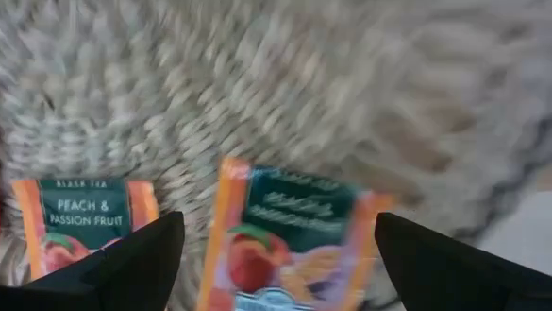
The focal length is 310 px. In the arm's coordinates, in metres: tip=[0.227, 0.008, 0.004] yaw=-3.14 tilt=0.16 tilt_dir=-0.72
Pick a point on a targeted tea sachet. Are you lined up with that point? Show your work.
Targeted tea sachet: pixel (284, 249)
Going straight down, the gripper lands at: (281, 213)
Gap right in the picture ≈ 0.002 m
Gap up in the picture ≈ -0.014 m
Picture right, in the arm's axes = (cos(yaw), sin(yaw)) = (cos(-3.14), sin(-3.14)) = (-1.000, -0.002)
Picture up, in the arm's axes = (-sin(yaw), cos(yaw)) = (0.002, -1.000)
Move = gap right × picture right + gap up × picture up = 0.002 × (-1.000, -0.002) + (-0.014) × (0.002, -1.000) = (-0.002, 0.014) m
New position = tip + move = (0.227, 0.008) + (-0.002, 0.014) = (0.225, 0.022) m
Distance to move = √((-0.002)² + 0.014²) = 0.014 m
Lined up (within 0.02 m)? 0.014 < 0.02, so yes
